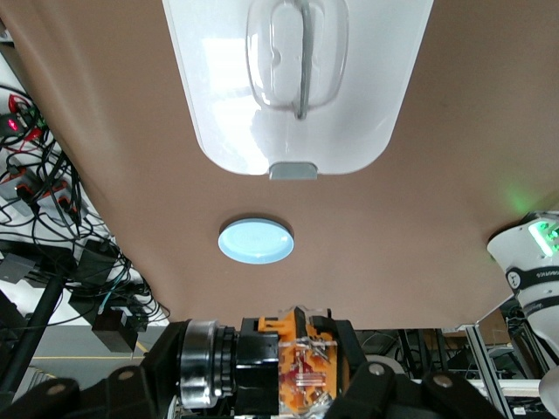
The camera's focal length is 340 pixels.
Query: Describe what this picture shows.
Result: A gripper camera looks over a brown surface holding a white container with a handle and a round light blue object, with tangled black cables on the left and part of a white robot arm on the right.
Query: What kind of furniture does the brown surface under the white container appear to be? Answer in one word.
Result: Table
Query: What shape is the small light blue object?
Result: Round, like a disc
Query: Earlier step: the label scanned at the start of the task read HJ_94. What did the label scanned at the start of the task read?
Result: The label read HJ_94.
Query: Estimate the distance between the camera and the spot at (293,372). [inches]
Result: About 5.3 in.
